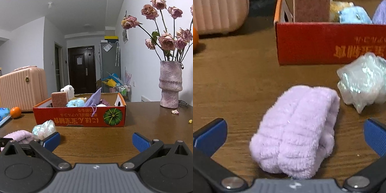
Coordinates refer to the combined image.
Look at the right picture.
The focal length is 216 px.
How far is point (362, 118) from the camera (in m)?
0.233
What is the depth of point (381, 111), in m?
0.241
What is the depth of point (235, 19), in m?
0.426
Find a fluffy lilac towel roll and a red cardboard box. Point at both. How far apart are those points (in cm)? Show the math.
Fluffy lilac towel roll: at (297, 130), depth ~ 16.5 cm
Red cardboard box: at (355, 43), depth ~ 31.8 cm
Gap across the image ~ 12.3 cm
Depth gap = 31.8 - 16.5 = 15.3 cm
Distance = sqrt(gap across the image**2 + depth gap**2) = sqrt(12.3**2 + 15.3**2) = 19.6 cm
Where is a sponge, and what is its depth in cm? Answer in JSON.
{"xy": [312, 4], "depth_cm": 39.3}
